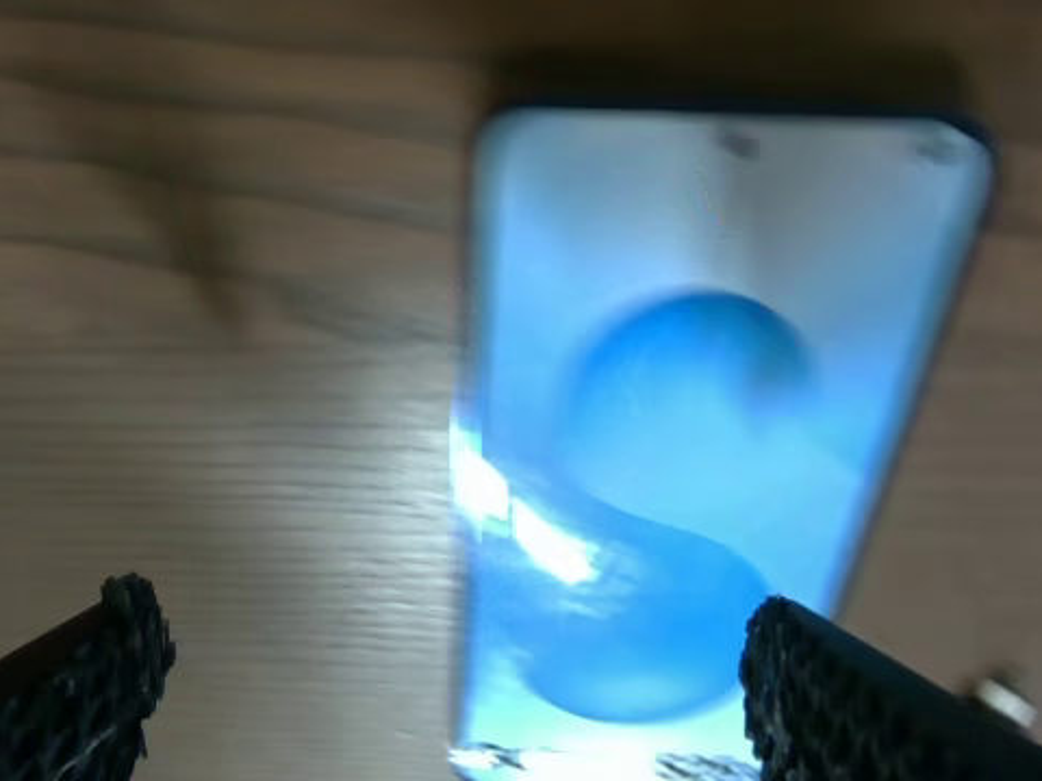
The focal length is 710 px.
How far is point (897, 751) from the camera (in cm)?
6.7
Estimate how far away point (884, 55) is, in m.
0.10
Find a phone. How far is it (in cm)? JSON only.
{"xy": [719, 250], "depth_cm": 10.6}
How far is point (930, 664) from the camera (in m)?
0.16
